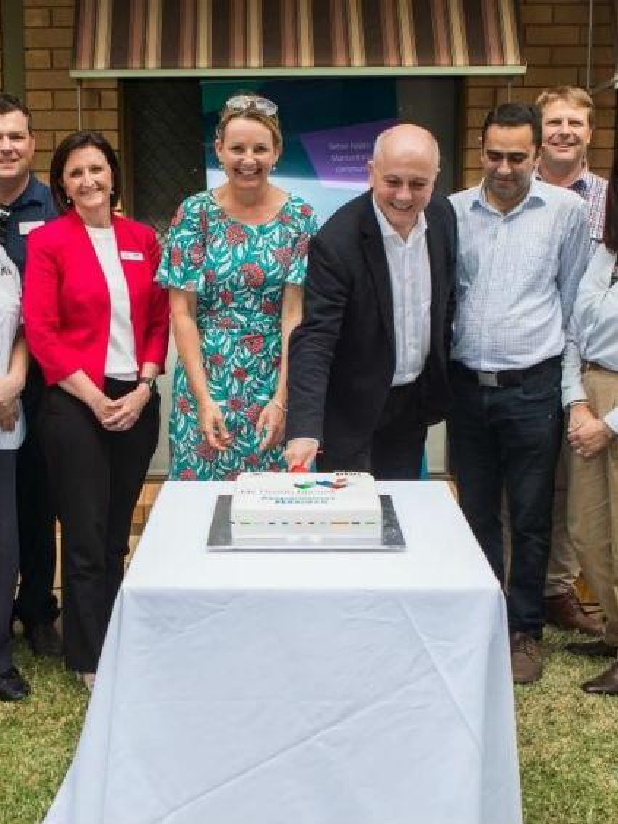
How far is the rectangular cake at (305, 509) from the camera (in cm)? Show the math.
Opposite edges: (229, 509), (382, 509)
Actual span ≈ 30.0 cm
Span in the image = 382 - 229 = 153 px
Focal length ≈ 1060 px
Distance from the camera = focal length * actual span / span in the image = 1060 * 30.0 / 153 = 207.8 cm
